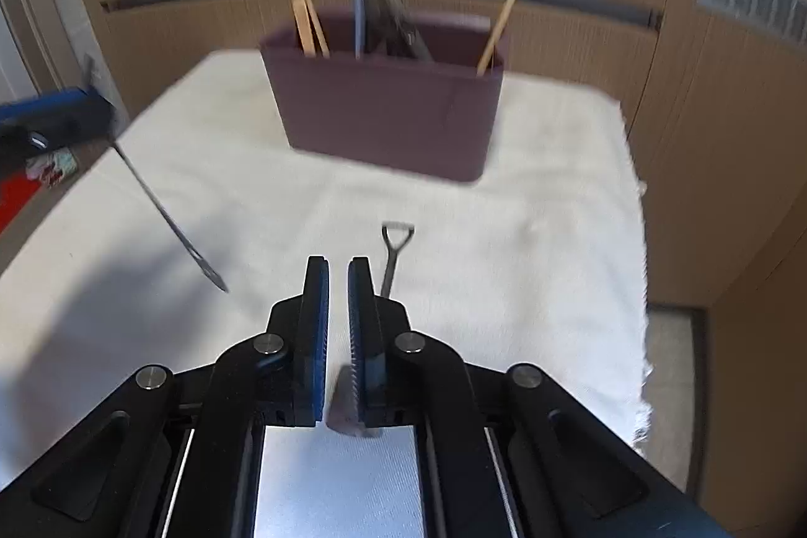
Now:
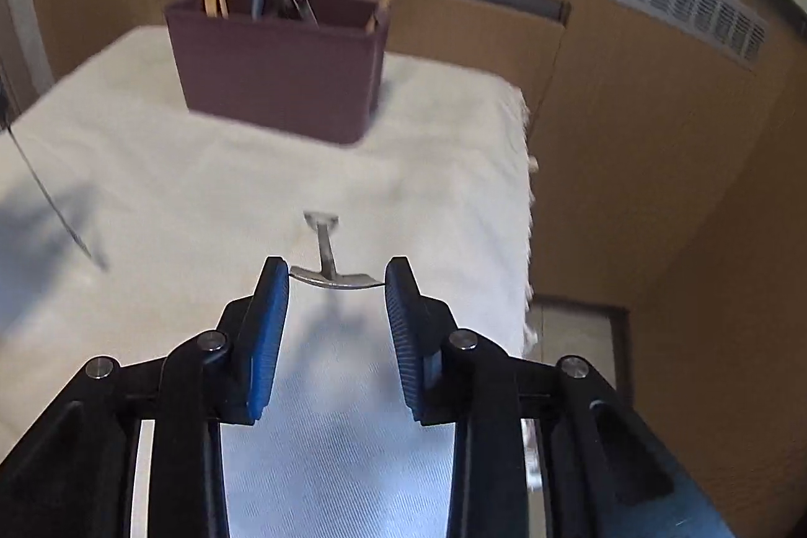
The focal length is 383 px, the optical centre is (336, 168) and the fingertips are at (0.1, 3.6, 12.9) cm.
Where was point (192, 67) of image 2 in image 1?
[295, 109]
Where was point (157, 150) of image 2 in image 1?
[265, 198]
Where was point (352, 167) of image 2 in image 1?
[477, 209]
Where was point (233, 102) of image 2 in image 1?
[343, 143]
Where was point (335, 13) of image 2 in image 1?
[445, 46]
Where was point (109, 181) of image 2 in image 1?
[218, 236]
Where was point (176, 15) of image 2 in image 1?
[272, 55]
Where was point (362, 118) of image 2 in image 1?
[484, 157]
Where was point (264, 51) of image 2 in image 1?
[378, 94]
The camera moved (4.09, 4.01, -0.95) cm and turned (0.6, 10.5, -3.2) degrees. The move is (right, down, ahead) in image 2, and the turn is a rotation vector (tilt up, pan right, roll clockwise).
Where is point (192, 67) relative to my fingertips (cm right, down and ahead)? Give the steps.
In image 1: (295, 109)
Lens distortion: too large to triangulate
Depth by eye: about 31.9 cm
Right of the camera: about -13.0 cm
Down from the camera: about -9.1 cm
Offset = (right, down, depth) - fingertips = (-13.0, -9.1, 31.9) - (0.1, 3.6, 12.9) = (-13.1, -12.7, 19.0) cm
Would the fingertips close on that exact spot? no
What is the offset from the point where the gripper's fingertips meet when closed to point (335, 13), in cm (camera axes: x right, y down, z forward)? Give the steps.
In image 1: (445, 46)
Lens distortion: small
Corrected for the turn = (445, 46) rotated by (-0.6, -10.5, 3.2) degrees = (378, 59)
Parallax in y = 59 - 13 = 46 px
Pixels from centre = 59 - 168 = -109 px
Depth = (focal length * move down - pixels from centre * move ahead) / parallax = (383 * 4.01 - (-109) * (-0.95)) / 46 = (1535.83 - 103.55) / 46 = 1432.28 / 46 = 31.1 cm
Right of the camera: about -0.1 cm
Down from the camera: about -13.3 cm
Offset = (right, down, depth) - fingertips = (-0.1, -13.3, 31.1) - (0.1, 3.6, 12.9) = (-0.2, -16.9, 18.2) cm
Would the fingertips close on that exact spot? no
